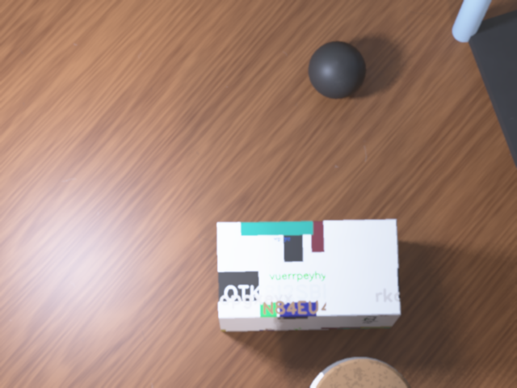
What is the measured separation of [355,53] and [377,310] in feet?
0.646

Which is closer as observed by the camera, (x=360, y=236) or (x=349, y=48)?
(x=360, y=236)

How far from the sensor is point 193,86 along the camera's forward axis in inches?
41.42

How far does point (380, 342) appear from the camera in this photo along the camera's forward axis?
1011 mm

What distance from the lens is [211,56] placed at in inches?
41.64

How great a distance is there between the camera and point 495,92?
3.411 ft

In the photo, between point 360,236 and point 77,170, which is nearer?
point 360,236

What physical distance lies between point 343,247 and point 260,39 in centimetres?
19.7

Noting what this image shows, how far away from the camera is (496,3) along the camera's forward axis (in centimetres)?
106.8

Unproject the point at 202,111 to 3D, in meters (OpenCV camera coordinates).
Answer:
(-0.042, -0.062, 1.048)

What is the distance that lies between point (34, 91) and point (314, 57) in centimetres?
21.2

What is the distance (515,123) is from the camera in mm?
1035

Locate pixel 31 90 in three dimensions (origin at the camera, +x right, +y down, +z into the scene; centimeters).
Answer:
(-17.0, -7.7, 105.1)

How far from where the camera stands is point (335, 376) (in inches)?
34.03

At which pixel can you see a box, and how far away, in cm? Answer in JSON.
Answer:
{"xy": [308, 275], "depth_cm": 94.7}

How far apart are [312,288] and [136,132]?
19.5 centimetres

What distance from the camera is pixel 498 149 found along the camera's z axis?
1.043 metres
